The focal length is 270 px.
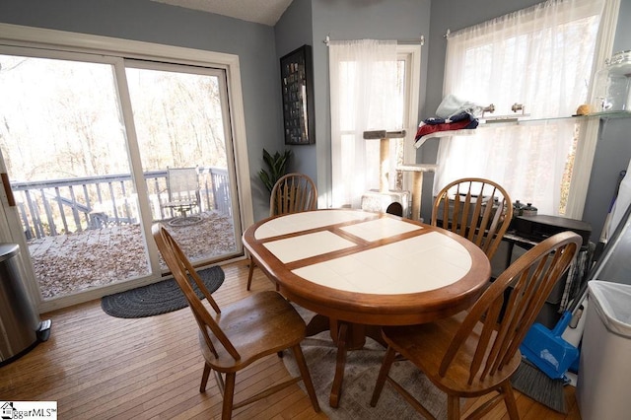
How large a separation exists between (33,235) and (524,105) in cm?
411

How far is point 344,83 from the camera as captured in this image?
2.58 meters

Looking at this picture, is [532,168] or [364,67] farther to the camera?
[364,67]

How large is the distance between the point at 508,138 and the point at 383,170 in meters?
1.01

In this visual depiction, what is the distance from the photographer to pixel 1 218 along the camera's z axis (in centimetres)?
194

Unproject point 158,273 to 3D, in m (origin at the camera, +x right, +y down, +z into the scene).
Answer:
(-1.55, 0.63, 2.66)

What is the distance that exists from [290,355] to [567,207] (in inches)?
86.0

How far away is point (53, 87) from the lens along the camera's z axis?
7.04 feet

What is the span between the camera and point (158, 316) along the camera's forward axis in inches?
84.0

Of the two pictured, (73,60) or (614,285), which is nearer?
(614,285)

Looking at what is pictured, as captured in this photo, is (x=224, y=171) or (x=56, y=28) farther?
(x=224, y=171)

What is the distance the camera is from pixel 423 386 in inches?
56.9

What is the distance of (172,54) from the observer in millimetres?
2367

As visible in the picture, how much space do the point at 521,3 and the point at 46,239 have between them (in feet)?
14.7

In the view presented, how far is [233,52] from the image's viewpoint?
267cm

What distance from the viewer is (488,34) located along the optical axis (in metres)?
2.20

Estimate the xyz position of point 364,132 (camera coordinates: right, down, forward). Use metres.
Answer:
(0.45, -0.71, 2.49)

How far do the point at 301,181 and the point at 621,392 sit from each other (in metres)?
2.46

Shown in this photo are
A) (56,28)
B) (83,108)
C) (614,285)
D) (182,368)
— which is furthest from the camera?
(83,108)

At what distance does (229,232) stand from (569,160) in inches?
132

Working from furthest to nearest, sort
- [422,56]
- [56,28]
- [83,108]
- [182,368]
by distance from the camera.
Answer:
[422,56], [83,108], [56,28], [182,368]

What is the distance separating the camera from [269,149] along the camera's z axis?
10.1 feet

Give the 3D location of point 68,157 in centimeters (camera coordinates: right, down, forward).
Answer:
(-210, -45, 229)
